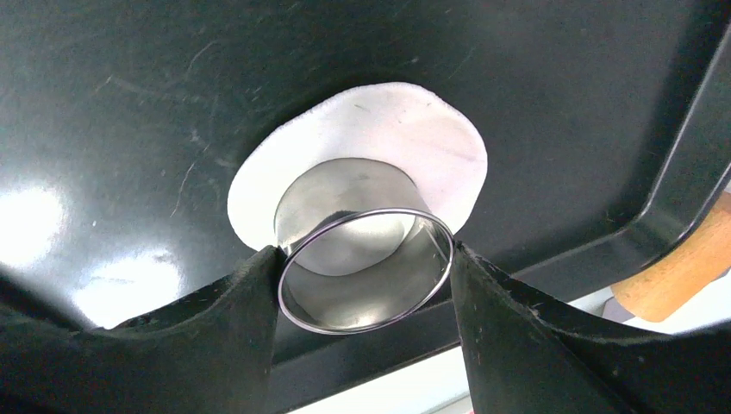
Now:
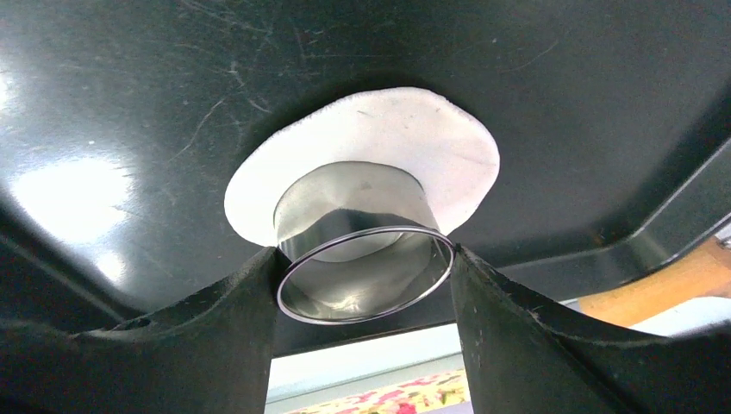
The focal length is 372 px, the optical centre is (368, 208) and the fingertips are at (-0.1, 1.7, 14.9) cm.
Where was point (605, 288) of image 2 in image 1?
[629, 273]
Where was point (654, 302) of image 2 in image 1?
[690, 278]
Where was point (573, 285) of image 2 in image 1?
[595, 275]
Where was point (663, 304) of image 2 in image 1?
[700, 279]
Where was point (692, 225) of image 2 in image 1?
[696, 187]
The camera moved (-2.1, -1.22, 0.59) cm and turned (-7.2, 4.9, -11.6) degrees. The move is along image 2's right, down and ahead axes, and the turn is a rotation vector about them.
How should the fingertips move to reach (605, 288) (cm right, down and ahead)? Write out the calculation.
In image 1: (629, 273)
Lens distortion: small
With the camera's turn undone = (629, 273) rotated by (7.2, -4.9, 11.6) degrees = (567, 268)
Shift in x = 567 - 605 = -38 px
Pixels from centre = 567 - 368 = 199 px
Depth = (focal length · move right - pixels from centre · move ahead) / shift = (372 · (-2.1) - 199 · 0.59) / (-38) = (-781.2 - 117.41) / (-38) = -898.61 / (-38) = 23.6 cm
Right of the camera ≈ 15.2 cm
Down from the camera ≈ 5.1 cm
From the fingertips = (right, down, depth) - fingertips = (15.2, 5.1, 23.6) - (-0.1, 1.7, 14.9) = (15.3, 3.4, 8.7) cm
Would closing now pinch that exact spot? no
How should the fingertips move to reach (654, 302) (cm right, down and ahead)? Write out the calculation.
In image 1: (690, 278)
Lens distortion: small
With the camera's turn undone = (690, 278) rotated by (7.2, -4.9, 11.6) degrees = (618, 282)
Shift in x = 618 - 654 = -36 px
Pixels from centre = 618 - 368 = 250 px
Depth = (focal length · move right - pixels from centre · move ahead) / shift = (372 · (-2.1) - 250 · 0.59) / (-36) = (-781.2 - 147.5) / (-36) = -928.7 / (-36) = 25.8 cm
Right of the camera ≈ 20.1 cm
Down from the camera ≈ 6.6 cm
From the fingertips = (right, down, depth) - fingertips = (20.1, 6.6, 25.8) - (-0.1, 1.7, 14.9) = (20.2, 4.9, 10.9) cm
Would closing now pinch that exact spot? no
